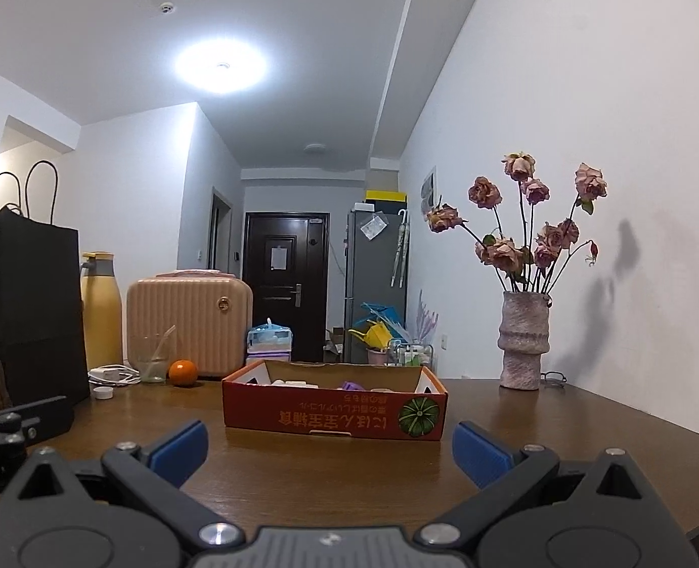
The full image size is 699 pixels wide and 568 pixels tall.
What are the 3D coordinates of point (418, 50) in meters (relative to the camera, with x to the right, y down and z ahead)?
(0.466, -1.571, 2.135)

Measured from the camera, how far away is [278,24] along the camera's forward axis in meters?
2.04

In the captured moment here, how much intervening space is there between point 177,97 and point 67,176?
1400mm

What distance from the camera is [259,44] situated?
2253 millimetres

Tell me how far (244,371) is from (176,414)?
14.0 cm

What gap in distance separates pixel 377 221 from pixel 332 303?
6.386ft

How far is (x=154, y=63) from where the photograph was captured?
2.29 meters

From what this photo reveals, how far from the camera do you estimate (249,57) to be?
2.42 meters

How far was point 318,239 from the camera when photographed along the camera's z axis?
524.4 cm

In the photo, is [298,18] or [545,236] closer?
[545,236]

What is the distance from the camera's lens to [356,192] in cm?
526.0

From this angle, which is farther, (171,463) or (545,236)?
(545,236)

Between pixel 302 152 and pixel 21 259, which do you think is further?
pixel 302 152

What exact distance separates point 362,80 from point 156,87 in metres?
1.76

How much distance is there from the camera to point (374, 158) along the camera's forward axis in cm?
420.2

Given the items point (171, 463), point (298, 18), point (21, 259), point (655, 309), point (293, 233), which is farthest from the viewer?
point (293, 233)

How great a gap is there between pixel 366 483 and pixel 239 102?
3529 millimetres

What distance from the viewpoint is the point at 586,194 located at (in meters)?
0.70

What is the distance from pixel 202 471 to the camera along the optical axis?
1.185 feet

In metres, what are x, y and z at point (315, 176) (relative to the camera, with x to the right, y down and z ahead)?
(-0.450, -1.498, 5.055)

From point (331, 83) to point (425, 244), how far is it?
5.121ft

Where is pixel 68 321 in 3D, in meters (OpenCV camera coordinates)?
(-0.505, 0.050, 0.537)

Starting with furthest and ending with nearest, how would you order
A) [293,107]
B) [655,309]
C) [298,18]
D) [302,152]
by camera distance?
[302,152]
[293,107]
[298,18]
[655,309]
